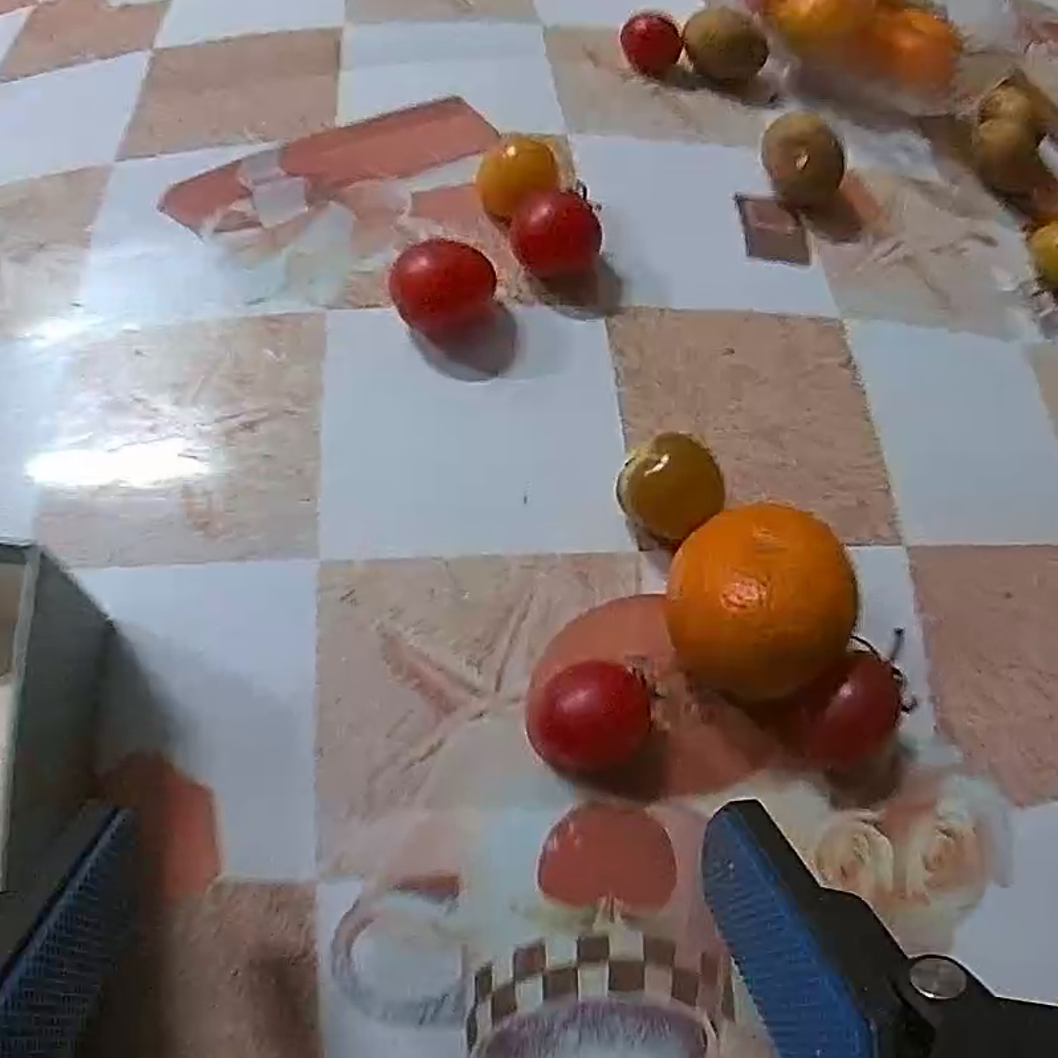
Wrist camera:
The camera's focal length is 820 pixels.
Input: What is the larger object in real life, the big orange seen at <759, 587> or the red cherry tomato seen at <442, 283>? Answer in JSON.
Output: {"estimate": "big orange"}
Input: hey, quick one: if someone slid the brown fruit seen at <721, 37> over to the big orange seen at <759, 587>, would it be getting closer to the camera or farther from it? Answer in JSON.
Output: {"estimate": "closer"}
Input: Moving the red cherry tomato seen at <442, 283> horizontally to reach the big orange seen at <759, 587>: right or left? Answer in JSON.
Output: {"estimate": "right"}
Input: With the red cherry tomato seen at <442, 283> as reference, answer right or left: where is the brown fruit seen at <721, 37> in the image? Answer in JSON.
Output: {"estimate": "right"}
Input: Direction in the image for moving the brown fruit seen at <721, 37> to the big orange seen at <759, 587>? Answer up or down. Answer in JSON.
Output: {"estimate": "down"}
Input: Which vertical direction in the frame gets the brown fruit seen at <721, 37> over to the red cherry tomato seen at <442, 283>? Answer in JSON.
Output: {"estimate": "down"}
